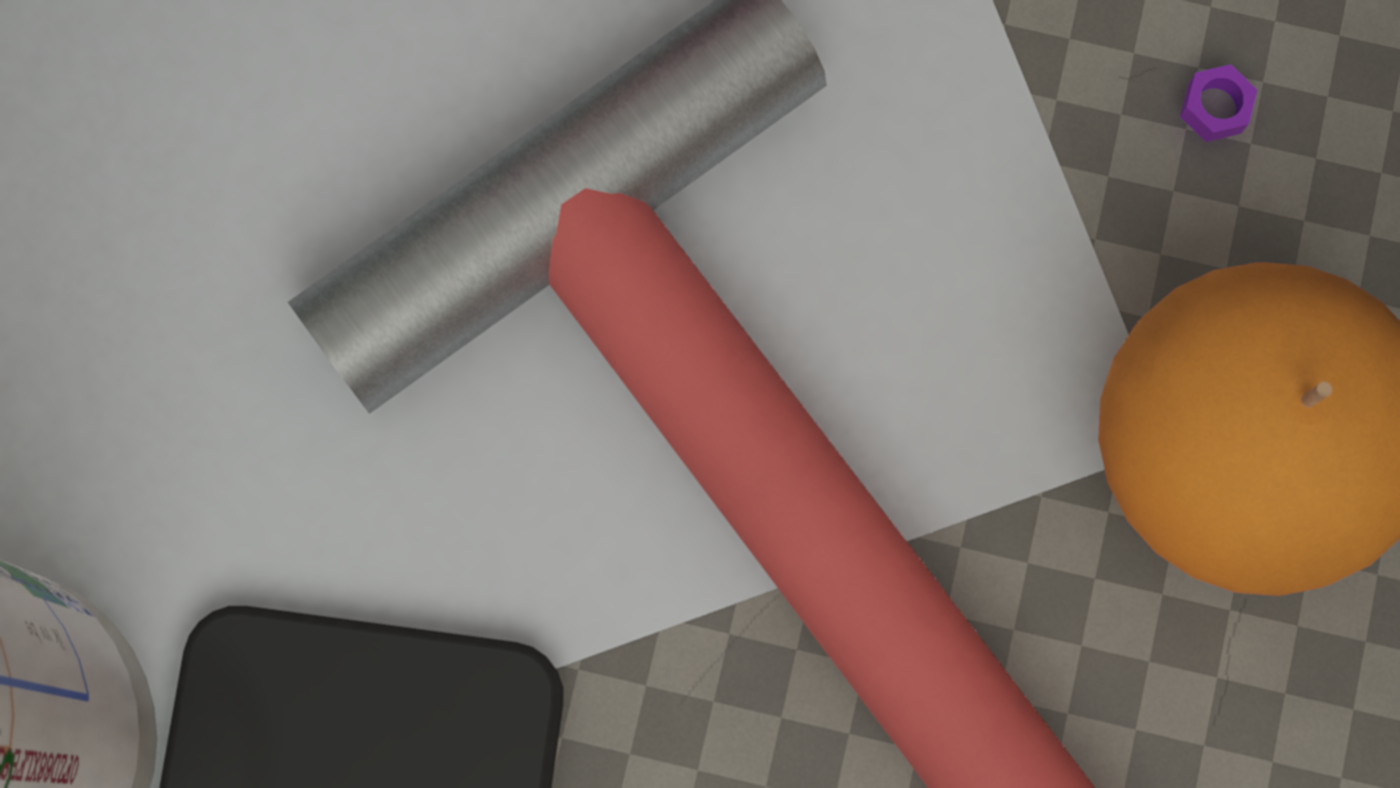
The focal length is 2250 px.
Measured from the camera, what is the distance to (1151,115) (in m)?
0.46

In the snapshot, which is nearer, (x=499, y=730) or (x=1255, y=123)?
(x=499, y=730)

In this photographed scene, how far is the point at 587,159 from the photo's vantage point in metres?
0.43

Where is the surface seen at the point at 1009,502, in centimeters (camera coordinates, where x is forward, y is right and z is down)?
(44.1, 6.1, 2.1)

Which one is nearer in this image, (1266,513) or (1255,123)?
(1266,513)

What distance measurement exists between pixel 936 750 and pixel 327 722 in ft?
0.38

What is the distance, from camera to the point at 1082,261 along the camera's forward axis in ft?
1.48

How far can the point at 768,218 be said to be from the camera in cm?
45.2

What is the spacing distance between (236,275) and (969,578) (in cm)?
15.7

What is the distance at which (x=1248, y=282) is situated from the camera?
40.2 cm

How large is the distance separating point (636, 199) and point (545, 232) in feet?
0.06

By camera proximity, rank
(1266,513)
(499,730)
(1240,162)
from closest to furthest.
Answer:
(1266,513)
(499,730)
(1240,162)

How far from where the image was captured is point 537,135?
16.98 inches

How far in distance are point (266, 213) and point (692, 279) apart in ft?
0.29

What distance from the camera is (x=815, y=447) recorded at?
0.42 m

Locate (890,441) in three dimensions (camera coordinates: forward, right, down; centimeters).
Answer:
(44.3, 3.7, 0.9)

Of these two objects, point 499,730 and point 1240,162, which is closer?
point 499,730

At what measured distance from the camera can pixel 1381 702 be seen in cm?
43.5

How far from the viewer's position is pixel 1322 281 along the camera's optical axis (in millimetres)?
402

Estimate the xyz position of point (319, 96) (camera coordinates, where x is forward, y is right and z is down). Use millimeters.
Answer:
(456, -77, -60)

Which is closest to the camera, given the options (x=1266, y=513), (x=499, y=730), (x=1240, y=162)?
(x=1266, y=513)

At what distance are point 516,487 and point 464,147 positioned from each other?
70 millimetres

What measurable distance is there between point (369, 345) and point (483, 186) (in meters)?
0.04
